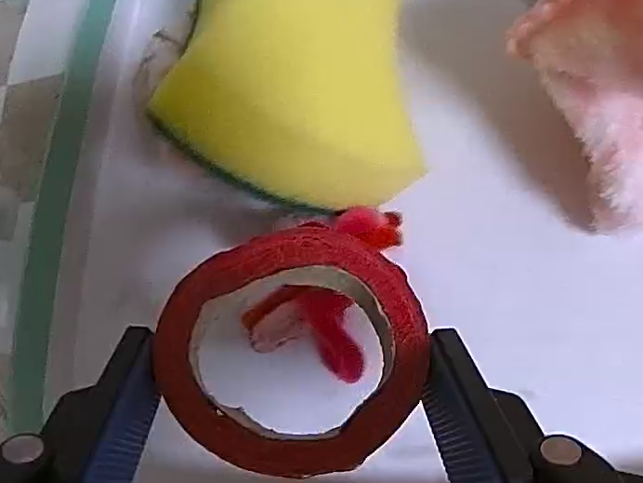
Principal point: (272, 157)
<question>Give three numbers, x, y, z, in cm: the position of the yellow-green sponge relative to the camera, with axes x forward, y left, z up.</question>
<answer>(13.9, -0.1, 2.3)</answer>
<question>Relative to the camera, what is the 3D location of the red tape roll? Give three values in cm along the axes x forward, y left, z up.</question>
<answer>(10.8, 1.2, -5.0)</answer>
